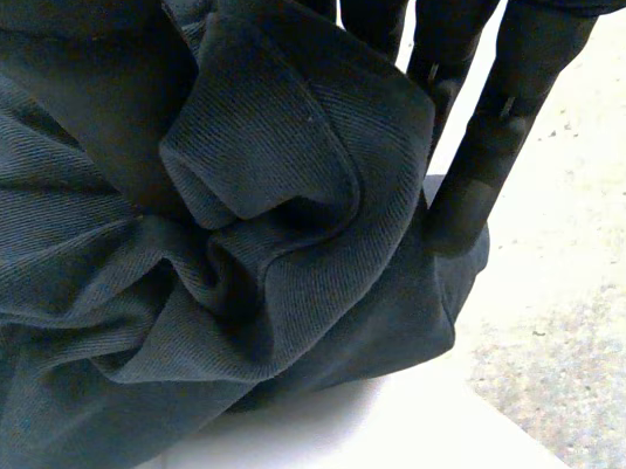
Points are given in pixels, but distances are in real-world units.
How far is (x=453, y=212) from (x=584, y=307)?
0.599 m

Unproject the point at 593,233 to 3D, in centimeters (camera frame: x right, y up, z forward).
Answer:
(36.5, 0.1, 60.0)

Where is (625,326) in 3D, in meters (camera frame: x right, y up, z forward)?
(0.434, -0.129, 0.638)

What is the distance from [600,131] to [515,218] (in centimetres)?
15.6

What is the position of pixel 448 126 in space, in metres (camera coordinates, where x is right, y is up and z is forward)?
(0.155, 0.123, 0.531)

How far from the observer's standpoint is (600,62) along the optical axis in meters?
0.565

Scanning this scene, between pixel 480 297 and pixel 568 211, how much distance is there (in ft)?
0.520

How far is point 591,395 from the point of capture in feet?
2.113

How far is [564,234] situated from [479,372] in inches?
8.19

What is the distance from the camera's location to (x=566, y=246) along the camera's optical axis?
593 millimetres

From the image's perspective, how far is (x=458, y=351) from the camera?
1.906 ft

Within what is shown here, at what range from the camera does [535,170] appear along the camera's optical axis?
56.5 centimetres

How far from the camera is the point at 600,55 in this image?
1.849 feet

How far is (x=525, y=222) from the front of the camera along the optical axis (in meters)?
0.574

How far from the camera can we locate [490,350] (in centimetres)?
59.2

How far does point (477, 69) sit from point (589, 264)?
0.299m

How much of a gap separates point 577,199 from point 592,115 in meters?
0.105

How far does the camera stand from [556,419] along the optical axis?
63.7cm
